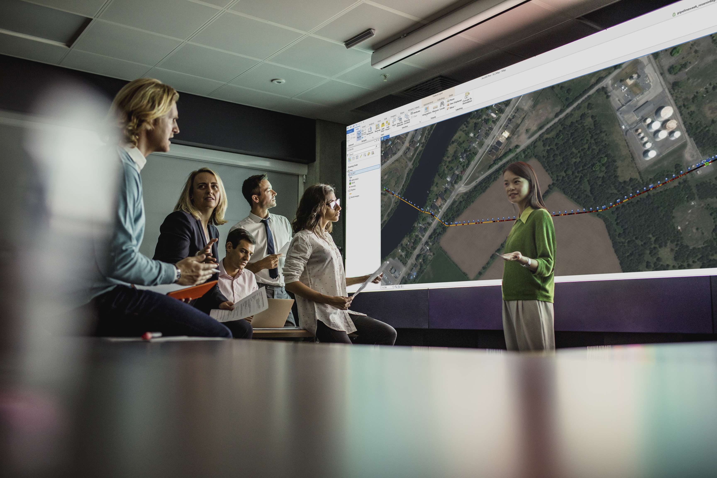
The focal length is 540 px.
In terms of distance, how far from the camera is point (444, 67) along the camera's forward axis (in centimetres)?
398

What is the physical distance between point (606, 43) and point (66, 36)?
11.1ft

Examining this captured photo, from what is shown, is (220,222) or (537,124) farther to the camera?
(537,124)

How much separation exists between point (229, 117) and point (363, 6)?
203 cm

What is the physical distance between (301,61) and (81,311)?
329 centimetres

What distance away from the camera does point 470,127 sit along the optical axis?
11.7 feet

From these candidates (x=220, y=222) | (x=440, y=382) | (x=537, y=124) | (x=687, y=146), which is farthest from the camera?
(x=537, y=124)

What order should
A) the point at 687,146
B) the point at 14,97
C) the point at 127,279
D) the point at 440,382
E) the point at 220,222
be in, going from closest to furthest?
the point at 440,382 → the point at 127,279 → the point at 220,222 → the point at 687,146 → the point at 14,97

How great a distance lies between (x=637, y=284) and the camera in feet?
8.63

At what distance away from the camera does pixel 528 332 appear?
256cm

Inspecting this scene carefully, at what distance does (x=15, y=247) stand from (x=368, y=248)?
12.1ft

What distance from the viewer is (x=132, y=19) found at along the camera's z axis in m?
3.42

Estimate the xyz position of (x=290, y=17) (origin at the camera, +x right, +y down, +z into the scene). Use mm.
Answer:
(-428, -1392, 3418)

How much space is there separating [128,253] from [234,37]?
9.63 feet

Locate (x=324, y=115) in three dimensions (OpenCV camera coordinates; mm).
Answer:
(-327, -1184, 5195)

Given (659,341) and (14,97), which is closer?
(659,341)

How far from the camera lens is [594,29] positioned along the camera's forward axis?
10.6 feet

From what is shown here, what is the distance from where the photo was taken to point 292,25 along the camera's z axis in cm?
352

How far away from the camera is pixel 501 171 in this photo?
3334 millimetres

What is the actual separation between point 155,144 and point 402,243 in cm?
271

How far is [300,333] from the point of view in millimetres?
2148

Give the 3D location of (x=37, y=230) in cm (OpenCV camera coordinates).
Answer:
(-53, -1, 90)

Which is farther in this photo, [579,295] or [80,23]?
[80,23]
